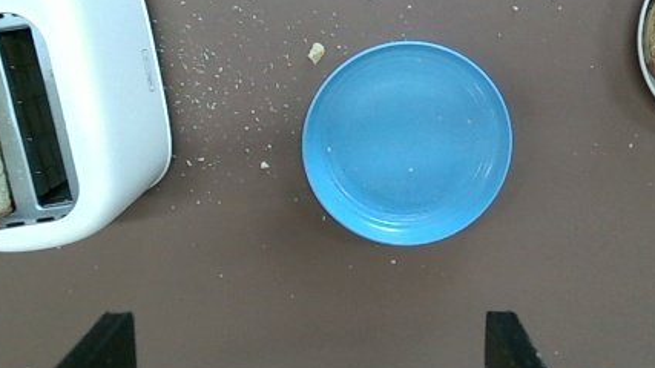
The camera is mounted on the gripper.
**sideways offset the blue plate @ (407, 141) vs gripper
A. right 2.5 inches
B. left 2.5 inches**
A

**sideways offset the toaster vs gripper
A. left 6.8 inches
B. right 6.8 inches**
A

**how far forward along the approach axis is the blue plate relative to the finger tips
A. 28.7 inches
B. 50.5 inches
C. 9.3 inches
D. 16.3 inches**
D

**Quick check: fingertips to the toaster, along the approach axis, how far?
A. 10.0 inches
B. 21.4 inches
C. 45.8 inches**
A

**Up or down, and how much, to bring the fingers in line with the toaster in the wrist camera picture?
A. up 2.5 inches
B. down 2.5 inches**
A

